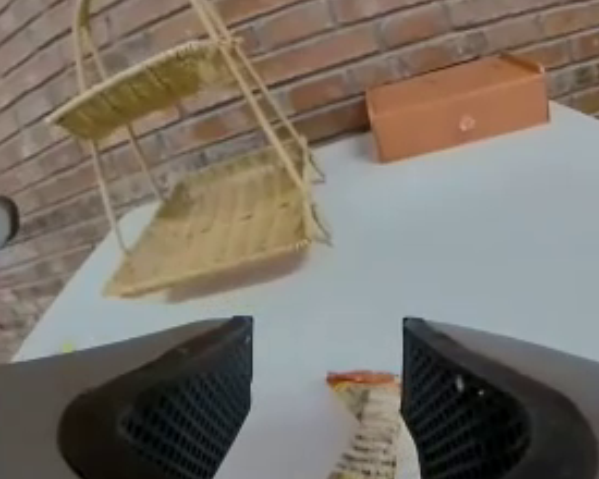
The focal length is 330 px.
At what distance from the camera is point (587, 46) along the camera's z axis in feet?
1.398

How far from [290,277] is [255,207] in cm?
13.3

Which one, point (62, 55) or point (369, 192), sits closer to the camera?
point (369, 192)

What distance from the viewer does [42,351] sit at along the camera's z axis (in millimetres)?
355

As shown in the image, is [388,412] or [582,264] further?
[582,264]

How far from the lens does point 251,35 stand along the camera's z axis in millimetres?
459

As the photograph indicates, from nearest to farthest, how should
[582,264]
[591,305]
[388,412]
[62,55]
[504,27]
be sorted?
[388,412] → [591,305] → [582,264] → [504,27] → [62,55]

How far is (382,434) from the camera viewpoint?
0.473ft

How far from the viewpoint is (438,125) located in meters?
0.382

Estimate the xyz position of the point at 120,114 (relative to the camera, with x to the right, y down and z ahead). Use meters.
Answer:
(-0.156, -0.101, 0.250)

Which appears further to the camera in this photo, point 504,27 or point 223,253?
point 504,27

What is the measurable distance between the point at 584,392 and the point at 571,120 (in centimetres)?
44.8

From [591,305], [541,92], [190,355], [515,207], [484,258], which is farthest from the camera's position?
[541,92]

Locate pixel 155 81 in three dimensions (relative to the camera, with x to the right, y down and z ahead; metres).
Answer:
(-0.115, -0.118, 0.225)

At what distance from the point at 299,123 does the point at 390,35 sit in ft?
0.708

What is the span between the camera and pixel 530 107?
344 millimetres

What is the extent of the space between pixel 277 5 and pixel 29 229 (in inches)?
31.07

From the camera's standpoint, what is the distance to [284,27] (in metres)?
0.450

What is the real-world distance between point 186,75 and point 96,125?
0.099m

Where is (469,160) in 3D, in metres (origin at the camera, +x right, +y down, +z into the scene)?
(0.207, -0.090, 0.362)

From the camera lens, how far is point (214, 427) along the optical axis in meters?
0.089

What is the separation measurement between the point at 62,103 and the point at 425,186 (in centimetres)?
66.3

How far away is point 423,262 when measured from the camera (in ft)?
0.892
